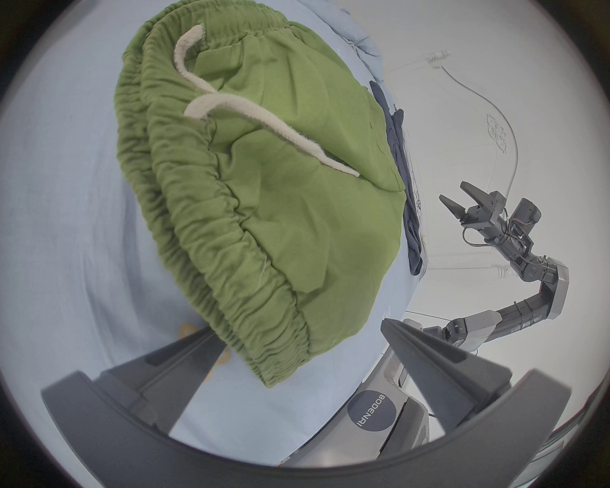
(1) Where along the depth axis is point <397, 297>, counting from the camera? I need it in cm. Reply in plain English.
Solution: 34.2 centimetres, roughly.
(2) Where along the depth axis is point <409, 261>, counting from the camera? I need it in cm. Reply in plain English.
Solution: 45.9 centimetres, roughly.
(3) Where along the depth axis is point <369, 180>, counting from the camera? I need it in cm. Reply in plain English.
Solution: 22.0 centimetres, roughly.
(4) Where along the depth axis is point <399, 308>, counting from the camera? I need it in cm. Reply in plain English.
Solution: 36.1 centimetres, roughly.
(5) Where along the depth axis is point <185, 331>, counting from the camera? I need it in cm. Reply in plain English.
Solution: 6.5 centimetres, roughly.
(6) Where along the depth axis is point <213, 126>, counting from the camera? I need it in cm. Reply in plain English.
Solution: 6.2 centimetres, roughly.
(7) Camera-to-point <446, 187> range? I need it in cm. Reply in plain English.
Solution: That's 65.6 centimetres.
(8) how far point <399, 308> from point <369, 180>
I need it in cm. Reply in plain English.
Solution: 32.2 centimetres
